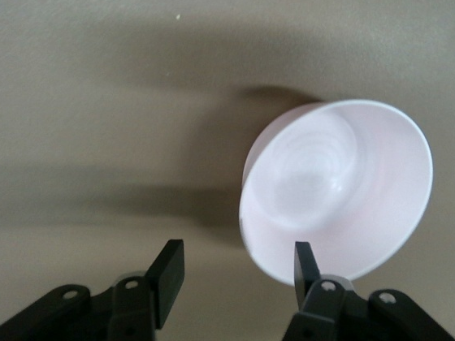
gripper advance to level with the pink bowl near (x=337, y=187) (millimetres): 55
TCP correction for the pink bowl near (x=337, y=187) (millimetres): right: 65, up: 32
